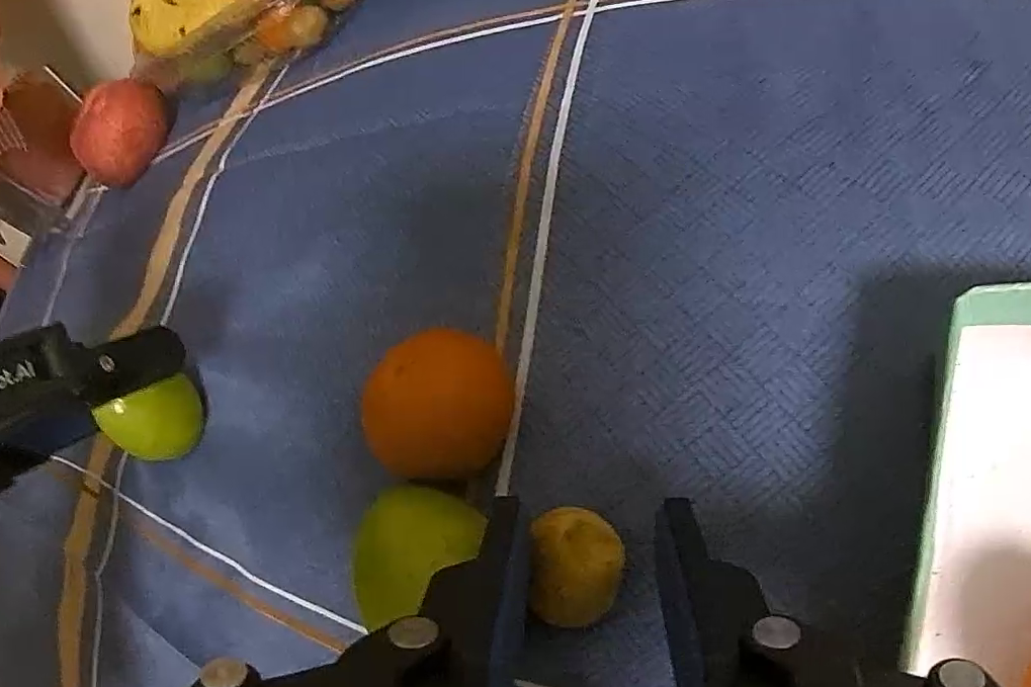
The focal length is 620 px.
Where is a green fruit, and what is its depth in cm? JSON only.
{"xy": [416, 531], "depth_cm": 12.5}
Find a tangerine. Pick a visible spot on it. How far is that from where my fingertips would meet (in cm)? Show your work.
Where the fingertips would meet: pixel (589, 526), depth ~ 12.9 cm
Tangerine: pixel (438, 399), depth ~ 13.9 cm
Forward = object depth - fingertip depth = 13.9 - 12.9 = 1.0 cm
Right of the fingertips ~ -3.4 cm
Down from the fingertips ~ -2.7 cm
Straight-line distance = sqrt(forward**2 + right**2 + down**2) = sqrt(1.0**2 + (-3.4)**2 + (-2.7)**2) = 4.5 cm
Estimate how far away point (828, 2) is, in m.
0.172
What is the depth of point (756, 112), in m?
0.165
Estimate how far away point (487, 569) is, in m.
0.094
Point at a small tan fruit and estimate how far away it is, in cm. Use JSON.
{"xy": [579, 559], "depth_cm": 12.3}
